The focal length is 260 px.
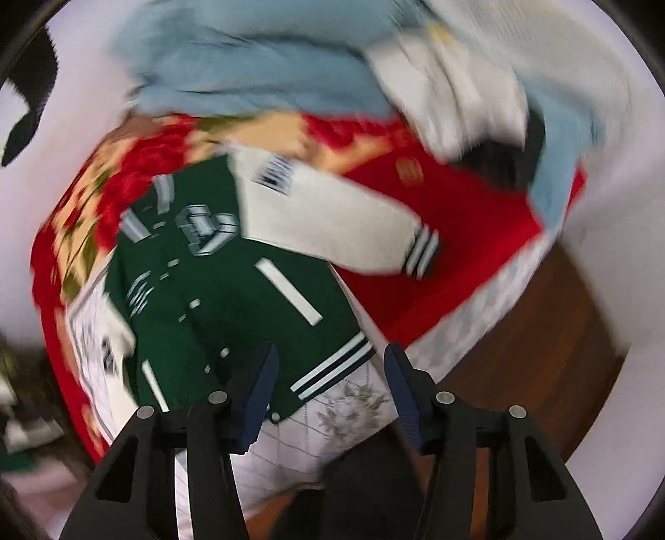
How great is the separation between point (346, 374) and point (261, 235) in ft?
0.939

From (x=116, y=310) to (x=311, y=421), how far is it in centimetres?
52.5

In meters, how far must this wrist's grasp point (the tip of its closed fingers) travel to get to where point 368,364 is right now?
0.292

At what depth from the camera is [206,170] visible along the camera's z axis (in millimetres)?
499

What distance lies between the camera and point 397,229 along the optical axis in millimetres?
432

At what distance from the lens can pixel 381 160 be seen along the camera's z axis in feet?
1.580

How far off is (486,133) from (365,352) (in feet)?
1.602

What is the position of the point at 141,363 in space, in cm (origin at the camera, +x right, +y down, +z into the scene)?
(-42.8, 18.9, 44.3)

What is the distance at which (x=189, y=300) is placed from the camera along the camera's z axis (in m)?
0.452

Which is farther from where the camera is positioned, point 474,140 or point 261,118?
point 261,118

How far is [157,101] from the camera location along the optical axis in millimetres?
497

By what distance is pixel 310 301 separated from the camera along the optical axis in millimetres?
423

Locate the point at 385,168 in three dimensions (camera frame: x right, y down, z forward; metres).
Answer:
(0.111, -0.227, 0.477)

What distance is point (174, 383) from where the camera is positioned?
426mm

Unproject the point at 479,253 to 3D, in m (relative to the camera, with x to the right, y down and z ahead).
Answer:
(0.284, -0.052, 0.429)

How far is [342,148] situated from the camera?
49.4 cm

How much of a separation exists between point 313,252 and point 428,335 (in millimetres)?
253

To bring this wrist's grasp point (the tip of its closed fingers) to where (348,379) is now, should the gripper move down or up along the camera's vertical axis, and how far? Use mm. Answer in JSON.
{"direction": "down", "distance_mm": 123}

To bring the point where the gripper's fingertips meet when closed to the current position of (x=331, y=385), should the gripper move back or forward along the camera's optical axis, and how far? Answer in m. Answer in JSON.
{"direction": "forward", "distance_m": 0.264}

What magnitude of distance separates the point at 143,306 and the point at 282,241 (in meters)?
0.361

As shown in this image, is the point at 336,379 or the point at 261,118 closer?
the point at 336,379

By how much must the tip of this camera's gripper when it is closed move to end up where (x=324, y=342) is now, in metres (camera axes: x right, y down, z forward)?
(-0.012, 0.064, 0.278)

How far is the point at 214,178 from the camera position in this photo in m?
0.492

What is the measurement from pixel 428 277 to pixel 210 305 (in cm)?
40.2
